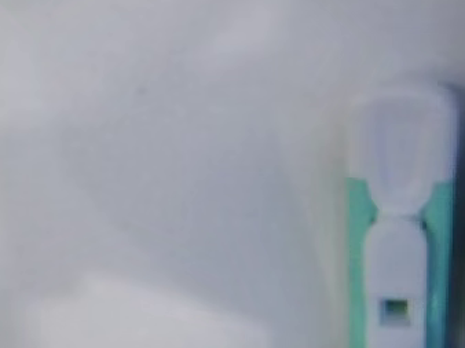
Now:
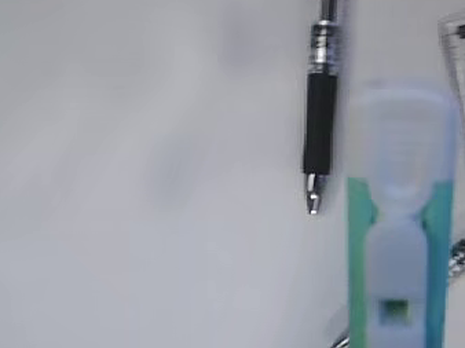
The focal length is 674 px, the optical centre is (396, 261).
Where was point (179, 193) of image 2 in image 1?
[165, 274]
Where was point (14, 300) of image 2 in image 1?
out of view
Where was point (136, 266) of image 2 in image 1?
out of view
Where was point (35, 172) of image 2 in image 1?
out of view
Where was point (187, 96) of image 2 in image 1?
[190, 37]
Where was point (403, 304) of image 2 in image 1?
moved
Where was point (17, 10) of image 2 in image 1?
out of view
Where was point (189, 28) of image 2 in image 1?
out of view
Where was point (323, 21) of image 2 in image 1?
out of view
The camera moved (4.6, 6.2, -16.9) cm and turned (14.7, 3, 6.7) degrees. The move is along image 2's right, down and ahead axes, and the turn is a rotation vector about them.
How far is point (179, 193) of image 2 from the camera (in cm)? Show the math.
In image 1: (165, 274)
Lens distortion: small
Without the rotation = (165, 274) rotated by (-14.7, -3, -6.7) degrees = (127, 485)
Shift in y = 485 − 193 = 292 px
Pixels from centre = 485 − 261 = 224 px
Depth = (focal length × move down − pixels from centre × move ahead) ÷ shift = (674 × 6.2 − 224 × (-16.9)) ÷ 292 = (4178.8 − (-3785.6)) ÷ 292 = 7964.4 ÷ 292 = 27.3 cm
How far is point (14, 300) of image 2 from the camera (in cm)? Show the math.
In image 1: out of view, so can't triangulate
Depth ≈ 27.6 cm
